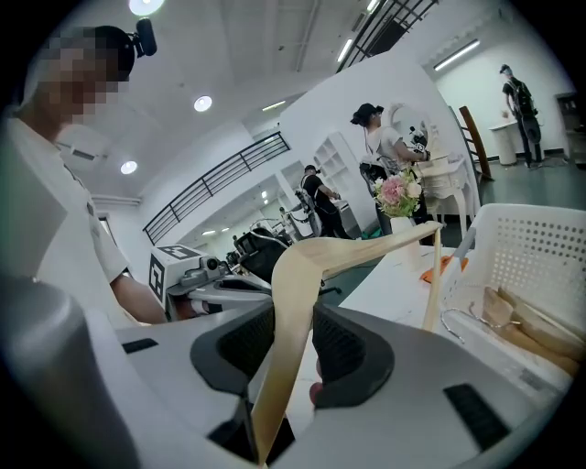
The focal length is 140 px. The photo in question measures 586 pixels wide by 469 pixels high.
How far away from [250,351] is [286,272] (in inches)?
2.71

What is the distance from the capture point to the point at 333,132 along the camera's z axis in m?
2.08

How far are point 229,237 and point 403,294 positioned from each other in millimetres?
5245

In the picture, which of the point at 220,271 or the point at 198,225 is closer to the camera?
the point at 220,271

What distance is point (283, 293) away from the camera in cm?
11.3

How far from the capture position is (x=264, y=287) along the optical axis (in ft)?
0.53

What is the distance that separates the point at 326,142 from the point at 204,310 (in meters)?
2.92

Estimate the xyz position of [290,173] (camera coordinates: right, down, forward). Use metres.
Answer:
(-0.131, -2.136, 4.460)

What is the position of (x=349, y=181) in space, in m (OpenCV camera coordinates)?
(1.069, -1.066, 2.497)

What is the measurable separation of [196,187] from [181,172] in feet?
2.63

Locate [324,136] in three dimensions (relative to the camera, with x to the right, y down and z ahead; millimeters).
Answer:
(621, -2059, 2472)

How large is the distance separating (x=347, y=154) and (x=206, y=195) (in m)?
4.21

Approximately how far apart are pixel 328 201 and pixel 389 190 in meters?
1.99

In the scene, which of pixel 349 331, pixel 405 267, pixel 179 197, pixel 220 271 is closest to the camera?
pixel 349 331

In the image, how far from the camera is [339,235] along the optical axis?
7.868ft

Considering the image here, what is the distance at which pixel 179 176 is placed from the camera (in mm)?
3655

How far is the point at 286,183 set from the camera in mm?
4265

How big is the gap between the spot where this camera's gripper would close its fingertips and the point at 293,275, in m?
0.02

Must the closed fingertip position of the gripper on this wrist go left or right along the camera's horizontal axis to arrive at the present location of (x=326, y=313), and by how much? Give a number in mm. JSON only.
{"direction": "right", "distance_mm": 29}

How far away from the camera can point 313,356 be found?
335 mm

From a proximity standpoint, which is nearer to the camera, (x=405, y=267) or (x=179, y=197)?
(x=405, y=267)

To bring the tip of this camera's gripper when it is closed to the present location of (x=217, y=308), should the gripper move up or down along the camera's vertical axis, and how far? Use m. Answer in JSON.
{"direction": "down", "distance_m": 0.025}

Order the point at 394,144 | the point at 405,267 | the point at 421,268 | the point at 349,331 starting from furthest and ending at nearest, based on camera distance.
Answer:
the point at 394,144
the point at 405,267
the point at 421,268
the point at 349,331

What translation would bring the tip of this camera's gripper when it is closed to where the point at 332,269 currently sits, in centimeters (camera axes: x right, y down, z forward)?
(4.2, -2.3, 1.5)

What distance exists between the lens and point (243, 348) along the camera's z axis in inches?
2.66

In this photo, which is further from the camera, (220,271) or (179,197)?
(179,197)

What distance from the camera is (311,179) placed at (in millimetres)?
2114
